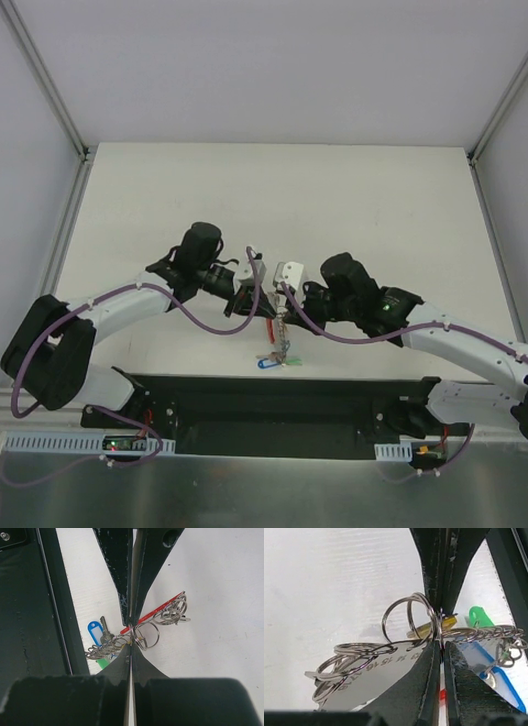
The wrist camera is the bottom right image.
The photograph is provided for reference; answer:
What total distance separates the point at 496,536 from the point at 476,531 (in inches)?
8.81

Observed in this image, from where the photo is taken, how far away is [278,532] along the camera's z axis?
322 millimetres

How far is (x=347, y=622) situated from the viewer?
0.291m

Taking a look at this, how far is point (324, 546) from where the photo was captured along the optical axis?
316mm

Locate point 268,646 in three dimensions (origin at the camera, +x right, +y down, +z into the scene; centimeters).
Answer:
(-9.6, 1.5, 28.5)

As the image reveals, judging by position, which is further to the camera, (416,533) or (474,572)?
(474,572)

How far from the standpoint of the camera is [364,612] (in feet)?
0.963

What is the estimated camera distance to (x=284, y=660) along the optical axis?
28.1 centimetres

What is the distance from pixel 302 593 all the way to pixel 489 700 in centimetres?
24.0

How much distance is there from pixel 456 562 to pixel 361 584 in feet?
0.584

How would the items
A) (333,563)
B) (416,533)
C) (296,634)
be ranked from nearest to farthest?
(416,533) < (296,634) < (333,563)

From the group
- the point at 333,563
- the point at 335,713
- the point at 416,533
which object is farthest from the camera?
the point at 333,563

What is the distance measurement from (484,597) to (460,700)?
22.3 cm

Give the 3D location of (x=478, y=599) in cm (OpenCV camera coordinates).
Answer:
(7.1, -2.3, 29.6)

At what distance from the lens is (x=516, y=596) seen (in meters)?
0.300

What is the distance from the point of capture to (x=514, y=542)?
322mm

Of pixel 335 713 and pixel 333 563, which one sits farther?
pixel 333 563

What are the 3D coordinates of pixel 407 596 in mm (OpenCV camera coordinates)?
(10, -26, 297)

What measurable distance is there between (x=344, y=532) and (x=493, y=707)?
27.0cm

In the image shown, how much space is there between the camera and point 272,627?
0.953ft

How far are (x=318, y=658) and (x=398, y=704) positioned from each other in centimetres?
20.4

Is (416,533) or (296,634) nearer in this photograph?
(416,533)

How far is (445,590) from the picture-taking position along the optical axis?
0.147 meters
